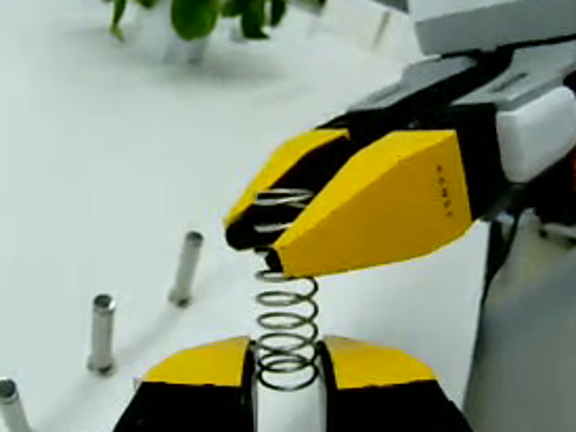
| point (474, 97) depth from viewpoint (centimeters) | 12.3 |
| sensor-to-point (394, 55) distance (centimeters) | 146.4 |
| depth of point (288, 108) (centimeters) | 69.5 |
| point (15, 412) or point (114, 370) in front | point (15, 412) |
| point (32, 212) depth value (centimeters) | 31.7 |
| point (89, 246) distance from lens (centimeters) | 31.5 |
